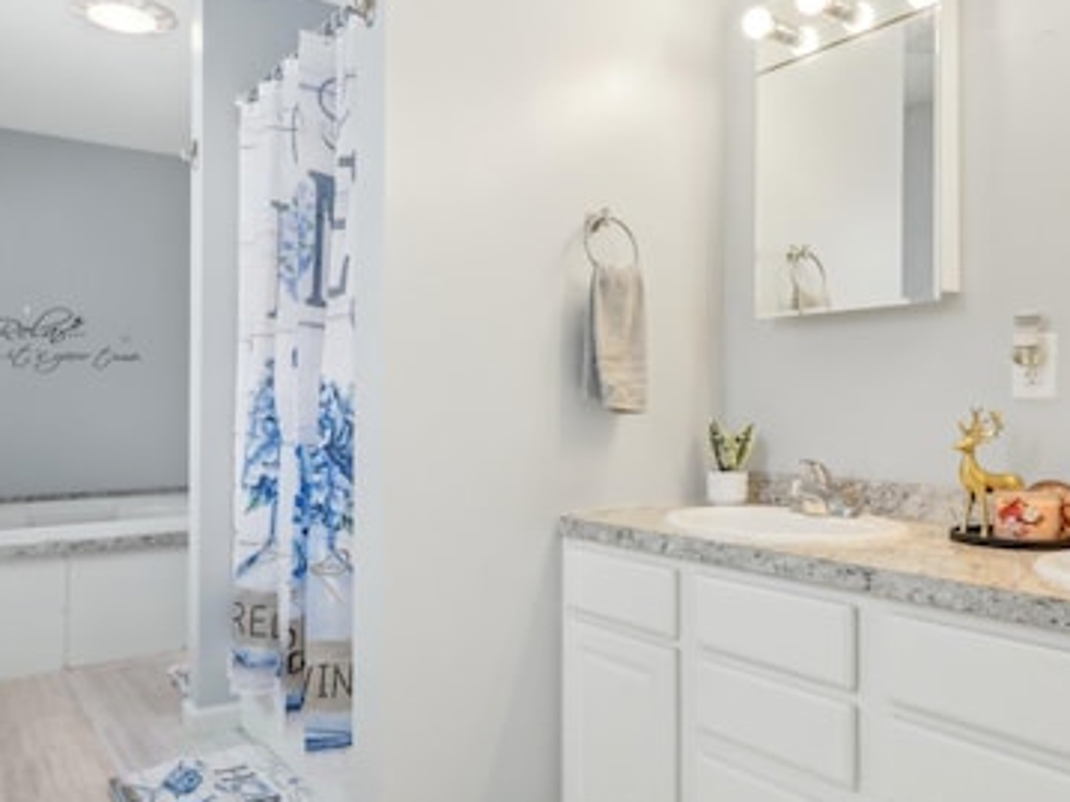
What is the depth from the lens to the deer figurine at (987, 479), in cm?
163.4
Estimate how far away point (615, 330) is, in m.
1.904
